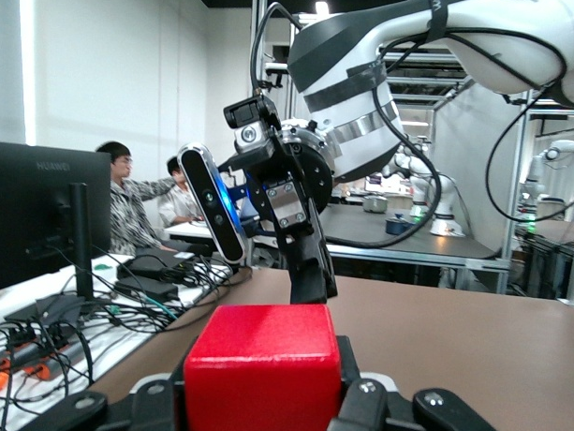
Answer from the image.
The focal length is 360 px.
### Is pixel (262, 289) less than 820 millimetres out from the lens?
no

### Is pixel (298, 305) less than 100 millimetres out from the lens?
no

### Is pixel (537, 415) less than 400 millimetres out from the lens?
no

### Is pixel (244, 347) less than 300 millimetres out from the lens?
yes

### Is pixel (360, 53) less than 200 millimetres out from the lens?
no

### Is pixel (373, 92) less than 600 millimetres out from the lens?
yes

